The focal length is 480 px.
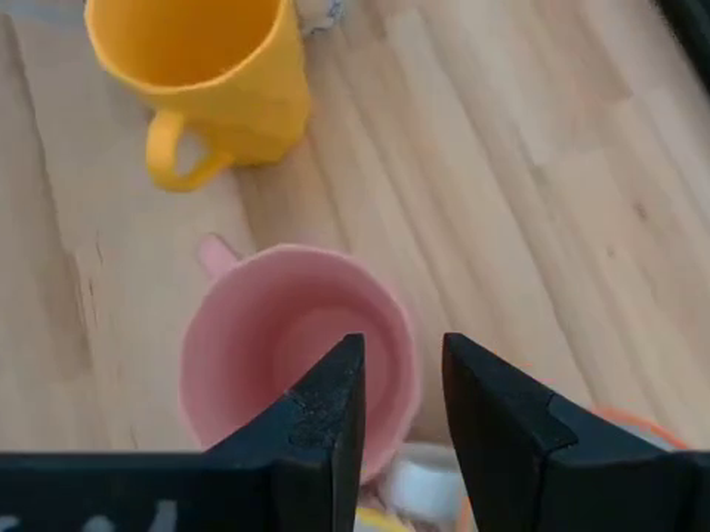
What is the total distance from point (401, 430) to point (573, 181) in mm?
187

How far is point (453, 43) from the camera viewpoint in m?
0.298

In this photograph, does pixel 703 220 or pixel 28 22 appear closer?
pixel 703 220

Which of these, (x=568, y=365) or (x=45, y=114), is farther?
(x=45, y=114)

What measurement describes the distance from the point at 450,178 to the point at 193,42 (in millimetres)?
160

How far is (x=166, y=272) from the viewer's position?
28.7cm

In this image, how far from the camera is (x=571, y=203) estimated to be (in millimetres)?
271

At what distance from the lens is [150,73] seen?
9.26 inches

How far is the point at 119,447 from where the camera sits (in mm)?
271

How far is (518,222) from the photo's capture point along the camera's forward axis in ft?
0.892

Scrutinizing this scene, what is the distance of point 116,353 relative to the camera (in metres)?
0.281

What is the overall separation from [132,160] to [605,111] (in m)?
0.292

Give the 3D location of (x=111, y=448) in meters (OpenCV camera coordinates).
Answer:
(-0.137, 0.103, 0.271)

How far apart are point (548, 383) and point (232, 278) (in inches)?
7.01

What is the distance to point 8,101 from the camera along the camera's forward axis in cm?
32.2

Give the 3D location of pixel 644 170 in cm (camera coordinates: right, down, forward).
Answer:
(16.8, -5.5, 27.1)

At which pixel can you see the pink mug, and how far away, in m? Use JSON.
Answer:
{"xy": [296, 348], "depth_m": 0.260}

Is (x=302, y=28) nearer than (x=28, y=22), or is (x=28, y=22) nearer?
(x=302, y=28)
